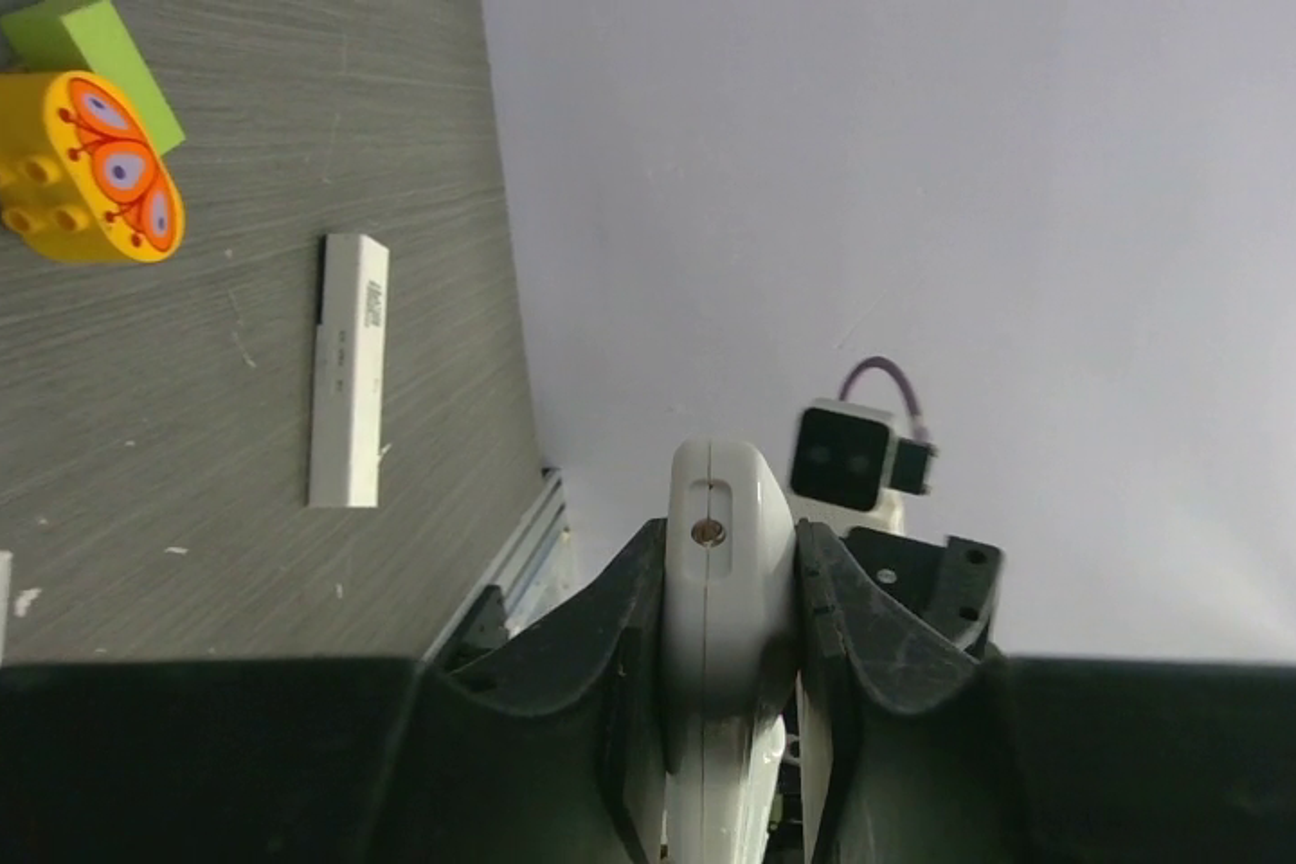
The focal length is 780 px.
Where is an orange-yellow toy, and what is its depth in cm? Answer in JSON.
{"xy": [72, 171], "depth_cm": 24.8}
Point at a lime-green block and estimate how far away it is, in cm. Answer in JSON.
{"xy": [99, 53], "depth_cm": 26.6}
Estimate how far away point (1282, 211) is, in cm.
71.3
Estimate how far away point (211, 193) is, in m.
0.349
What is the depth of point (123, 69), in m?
0.275
